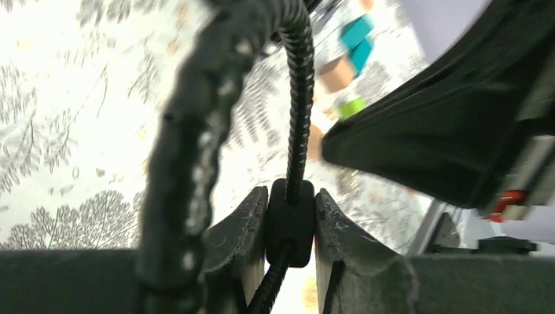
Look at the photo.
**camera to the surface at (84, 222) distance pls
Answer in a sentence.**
Its depth is about 24.5 centimeters.

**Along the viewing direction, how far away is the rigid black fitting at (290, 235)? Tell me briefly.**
Approximately 12.1 centimeters.

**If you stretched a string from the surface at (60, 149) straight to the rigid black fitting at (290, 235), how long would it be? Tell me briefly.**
Around 20.0 centimeters, point to point.

